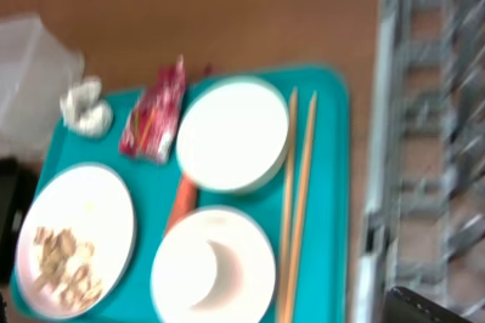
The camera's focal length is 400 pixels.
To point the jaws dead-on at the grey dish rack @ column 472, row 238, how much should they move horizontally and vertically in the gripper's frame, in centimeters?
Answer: right by 21.8 cm, down by 11.1 cm
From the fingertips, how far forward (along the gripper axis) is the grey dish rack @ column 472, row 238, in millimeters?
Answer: around 184 mm
